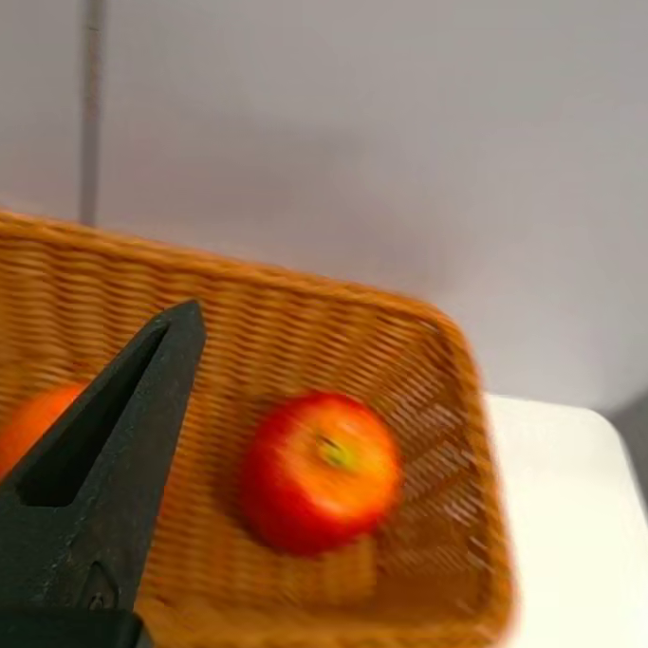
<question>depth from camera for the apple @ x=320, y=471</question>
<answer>Depth: 28.1 cm.</answer>
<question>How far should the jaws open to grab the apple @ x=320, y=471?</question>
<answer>It measures about 7.7 cm.</answer>
